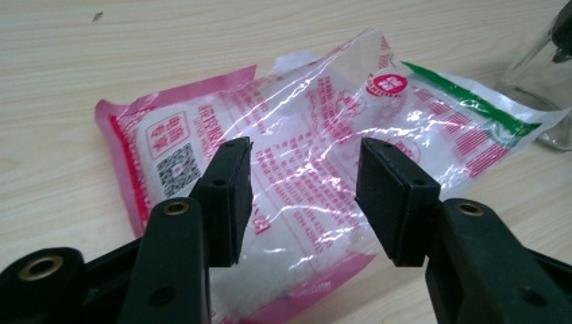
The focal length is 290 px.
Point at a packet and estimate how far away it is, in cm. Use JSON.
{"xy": [356, 95], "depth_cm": 18.0}
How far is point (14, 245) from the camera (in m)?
0.138
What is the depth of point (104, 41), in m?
0.231
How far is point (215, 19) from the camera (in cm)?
27.0
